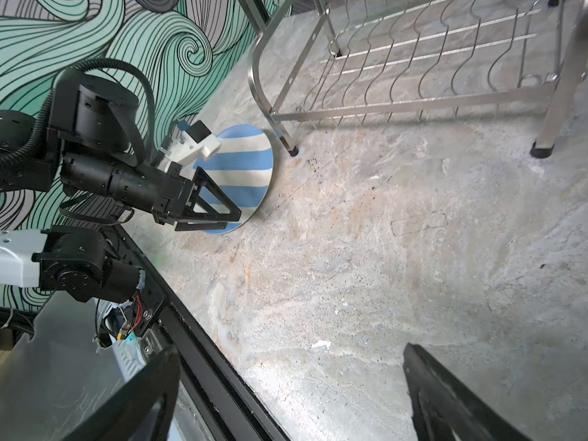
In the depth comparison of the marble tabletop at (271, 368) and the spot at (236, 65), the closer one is the marble tabletop at (271, 368).
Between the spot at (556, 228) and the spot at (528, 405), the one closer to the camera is the spot at (528, 405).
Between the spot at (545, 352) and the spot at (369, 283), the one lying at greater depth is the spot at (369, 283).
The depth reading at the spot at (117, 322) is 43.4 cm.
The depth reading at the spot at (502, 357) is 20.0 cm.
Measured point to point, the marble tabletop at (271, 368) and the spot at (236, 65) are 74.8 cm apart.
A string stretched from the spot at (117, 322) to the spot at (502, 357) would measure 53.5 cm.
